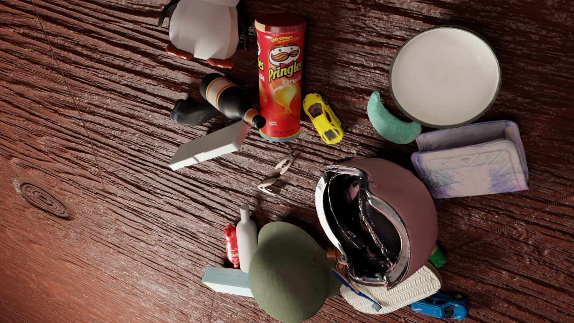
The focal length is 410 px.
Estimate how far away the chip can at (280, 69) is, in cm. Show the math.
Opposite edges: (280, 12), (280, 142)
True span across the view ≈ 23.2 cm
Apparent span = 142 − 12 = 130 px
Distance = focal length × true span / apparent span = 410 × 23.2 / 130 = 73.2 cm
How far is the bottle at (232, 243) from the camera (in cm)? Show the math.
Opposite edges: (229, 224), (234, 267)
True span across the view ≈ 11.5 cm
Apparent span = √((234 − 229)² + (267 − 224)²) = 43 px
Distance = focal length × true span / apparent span = 410 × 11.5 / 43 = 109.7 cm
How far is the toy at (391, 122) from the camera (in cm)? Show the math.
Opposite edges: (367, 102), (415, 139)
True span across the view ≈ 10.2 cm
Apparent span = √((415 − 367)² + (139 − 102)²) = 61 px
Distance = focal length × true span / apparent span = 410 × 10.2 / 61 = 68.6 cm
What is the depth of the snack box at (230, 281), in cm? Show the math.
Opposite edges: (202, 277), (249, 283)
True span across the view ≈ 12.9 cm
Apparent span = √((249 − 202)² + (283 − 277)²) = 47 px
Distance = focal length × true span / apparent span = 410 × 12.9 / 47 = 112.5 cm
